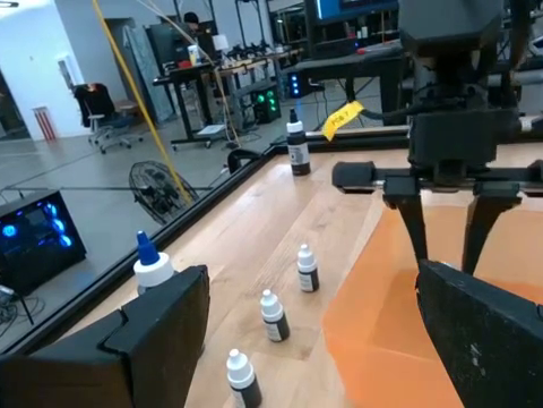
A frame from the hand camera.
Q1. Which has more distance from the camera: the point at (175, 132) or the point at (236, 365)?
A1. the point at (175, 132)

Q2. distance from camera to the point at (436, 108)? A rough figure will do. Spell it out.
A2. twenty-six centimetres

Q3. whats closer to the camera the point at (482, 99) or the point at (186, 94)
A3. the point at (482, 99)

